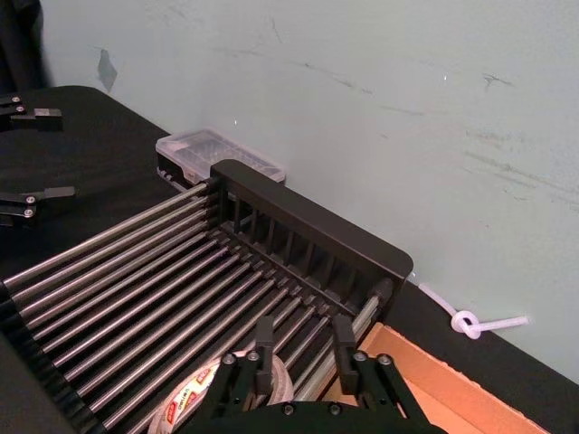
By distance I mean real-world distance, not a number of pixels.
As the crow flies, the spot at pixel [536, 202] to the spot at pixel [478, 279] is 0.096m.
The spot at pixel [478, 279] sits 0.345m from the camera.
By my estimate, the spot at pixel [95, 127] is 0.576m from the camera.
From the lens, the spot at pixel [564, 167] is about 0.263m away.
In this image, the depth of the spot at pixel [176, 398] is roughly 0.244m.
